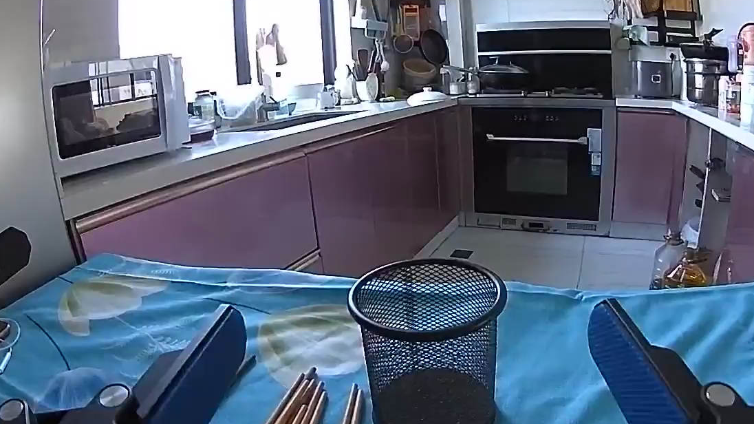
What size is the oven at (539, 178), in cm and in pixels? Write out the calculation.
Actual size: about 77.3 cm
Edge pixels: (538, 230), (543, 98)
Size in the image = sqrt((543 - 538)^2 + (230 - 98)^2) = 132 px
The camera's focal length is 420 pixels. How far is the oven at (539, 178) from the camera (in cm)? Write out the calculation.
Distance = focal length * actual size / size in the image = 420 * 77.3 / 132 = 246.0 cm
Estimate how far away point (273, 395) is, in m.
0.279
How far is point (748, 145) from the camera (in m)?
0.854
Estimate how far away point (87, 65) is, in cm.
71.7
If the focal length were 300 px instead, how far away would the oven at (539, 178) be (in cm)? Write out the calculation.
Distance = focal length * actual size / size in the image = 300 * 77.3 / 132 = 175.7 cm
